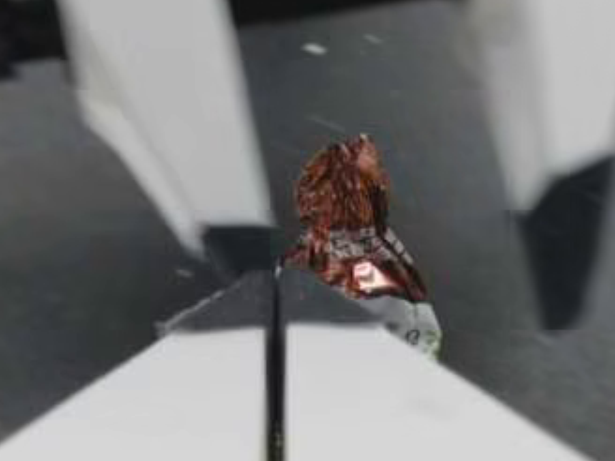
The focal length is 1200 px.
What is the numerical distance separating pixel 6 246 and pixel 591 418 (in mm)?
195

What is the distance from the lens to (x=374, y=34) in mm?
446

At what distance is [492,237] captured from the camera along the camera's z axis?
1.280 feet

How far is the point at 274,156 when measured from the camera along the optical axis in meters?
0.414

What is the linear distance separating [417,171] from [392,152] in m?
0.012

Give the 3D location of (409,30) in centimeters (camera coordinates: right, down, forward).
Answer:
(3.7, -7.3, 44.6)

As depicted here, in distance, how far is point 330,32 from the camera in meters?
0.447

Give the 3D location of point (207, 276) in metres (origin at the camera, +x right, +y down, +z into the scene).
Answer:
(-0.032, 0.015, 0.385)

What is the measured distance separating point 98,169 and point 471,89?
0.134m

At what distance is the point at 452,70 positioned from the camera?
0.434 m

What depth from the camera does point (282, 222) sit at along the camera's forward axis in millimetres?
397

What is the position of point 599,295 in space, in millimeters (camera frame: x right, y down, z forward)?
(91, 20, 376)

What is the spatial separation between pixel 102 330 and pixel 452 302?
0.110 metres

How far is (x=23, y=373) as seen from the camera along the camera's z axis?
365 millimetres

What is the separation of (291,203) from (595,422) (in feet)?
0.400

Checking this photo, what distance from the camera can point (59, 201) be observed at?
0.405 metres

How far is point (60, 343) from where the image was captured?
0.371 meters
